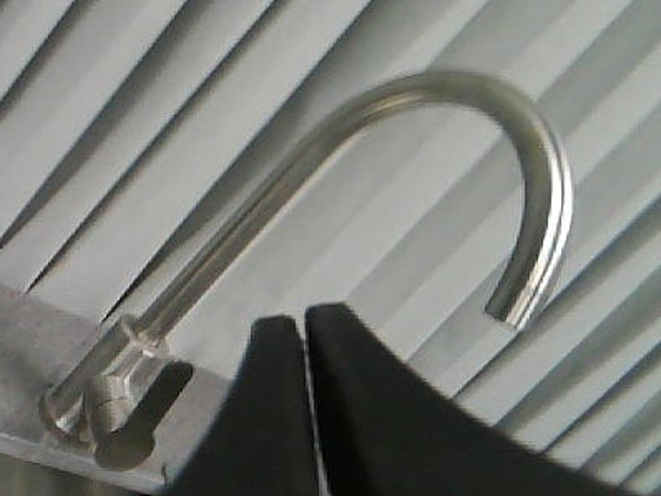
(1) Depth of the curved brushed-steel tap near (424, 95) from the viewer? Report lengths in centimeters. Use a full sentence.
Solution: The estimated depth of the curved brushed-steel tap near (424, 95) from the camera is 45.9 centimeters.
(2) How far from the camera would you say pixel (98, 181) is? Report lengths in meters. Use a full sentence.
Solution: In camera coordinates, pixel (98, 181) has a depth of 0.618 meters.
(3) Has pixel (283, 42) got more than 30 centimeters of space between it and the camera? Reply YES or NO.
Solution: YES.
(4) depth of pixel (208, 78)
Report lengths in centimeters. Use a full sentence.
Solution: Pixel (208, 78) sits 60.2 centimeters from the camera.
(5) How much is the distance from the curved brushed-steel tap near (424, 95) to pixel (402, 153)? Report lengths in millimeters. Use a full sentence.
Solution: distance from the curved brushed-steel tap near (424, 95) to pixel (402, 153) is roughly 239 millimeters
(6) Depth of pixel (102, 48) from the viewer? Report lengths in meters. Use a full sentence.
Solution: The distance from the camera to pixel (102, 48) is 0.561 meters.
